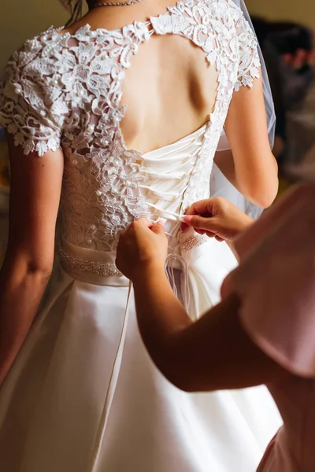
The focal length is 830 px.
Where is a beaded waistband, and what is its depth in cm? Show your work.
Pixel: (90, 265)
Endpoints: (58, 250), (128, 282)
Size in the image = √((128 - 58)² + (282 - 250)²) = 77 px
True size ≈ 14.5 cm
Distance from the camera = focal length × true size / size in the image = 830 × 14.5 / 77 = 156.3 cm
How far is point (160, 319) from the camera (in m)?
1.147
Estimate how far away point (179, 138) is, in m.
1.487
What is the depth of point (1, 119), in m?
1.397
